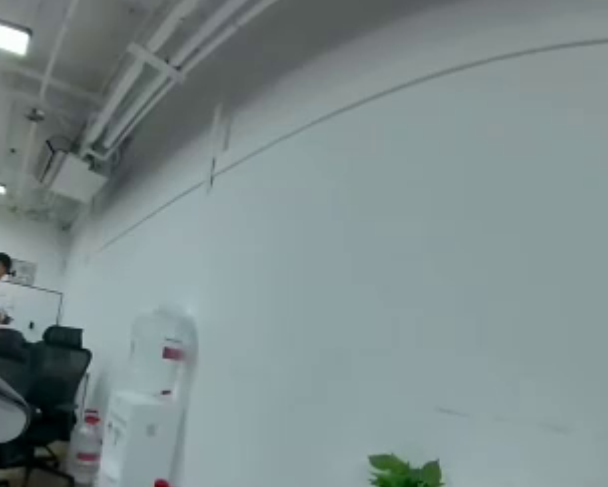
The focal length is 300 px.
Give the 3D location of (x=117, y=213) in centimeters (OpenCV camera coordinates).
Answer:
(-180.3, -40.5, 273.5)

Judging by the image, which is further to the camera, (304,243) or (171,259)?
(171,259)

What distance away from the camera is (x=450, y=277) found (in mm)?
834

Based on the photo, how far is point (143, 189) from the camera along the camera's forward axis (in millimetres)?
2441

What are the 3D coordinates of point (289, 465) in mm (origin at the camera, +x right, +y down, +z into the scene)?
(-1, 702, 818)

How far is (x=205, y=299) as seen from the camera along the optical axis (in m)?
1.39

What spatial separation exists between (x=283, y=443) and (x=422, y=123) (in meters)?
1.16

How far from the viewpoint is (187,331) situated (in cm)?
134.0

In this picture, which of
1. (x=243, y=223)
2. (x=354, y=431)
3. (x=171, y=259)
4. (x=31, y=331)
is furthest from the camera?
(x=31, y=331)

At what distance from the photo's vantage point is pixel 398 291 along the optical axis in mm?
902

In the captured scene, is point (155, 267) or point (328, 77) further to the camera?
point (155, 267)

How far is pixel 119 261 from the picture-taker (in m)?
2.29

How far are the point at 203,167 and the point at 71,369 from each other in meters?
1.60

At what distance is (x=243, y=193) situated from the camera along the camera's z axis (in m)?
1.51

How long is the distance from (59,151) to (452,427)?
3.39 m

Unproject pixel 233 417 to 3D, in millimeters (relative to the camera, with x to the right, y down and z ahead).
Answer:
(-244, 669, 1024)

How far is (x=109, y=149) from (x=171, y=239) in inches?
47.85

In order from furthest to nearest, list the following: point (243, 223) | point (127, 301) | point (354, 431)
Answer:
point (127, 301) → point (243, 223) → point (354, 431)

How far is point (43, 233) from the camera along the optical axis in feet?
12.29

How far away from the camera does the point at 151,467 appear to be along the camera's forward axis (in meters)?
0.98

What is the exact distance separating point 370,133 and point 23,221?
16.456 feet

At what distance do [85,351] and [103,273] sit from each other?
106.7cm
